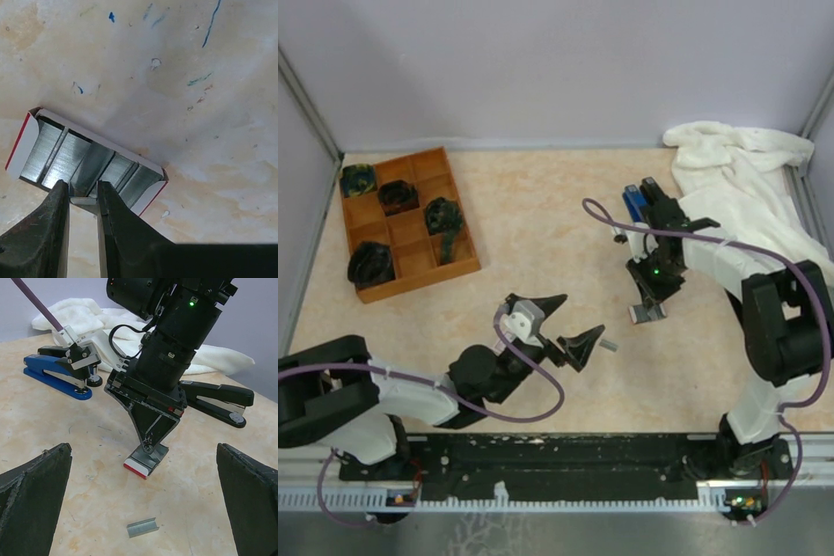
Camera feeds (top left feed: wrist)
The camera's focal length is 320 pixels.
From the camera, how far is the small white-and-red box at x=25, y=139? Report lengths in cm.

14.5

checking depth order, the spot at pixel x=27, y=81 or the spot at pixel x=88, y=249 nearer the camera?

spot at pixel x=27, y=81

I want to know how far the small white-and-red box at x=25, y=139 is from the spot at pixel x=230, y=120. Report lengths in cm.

9.3

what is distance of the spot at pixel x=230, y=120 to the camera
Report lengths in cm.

15.0

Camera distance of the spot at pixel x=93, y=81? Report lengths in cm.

14.2

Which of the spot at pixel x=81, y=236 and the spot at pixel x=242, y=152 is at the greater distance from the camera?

spot at pixel x=81, y=236

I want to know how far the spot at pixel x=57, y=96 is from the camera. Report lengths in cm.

14.6

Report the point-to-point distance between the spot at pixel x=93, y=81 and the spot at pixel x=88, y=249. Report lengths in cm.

11.1

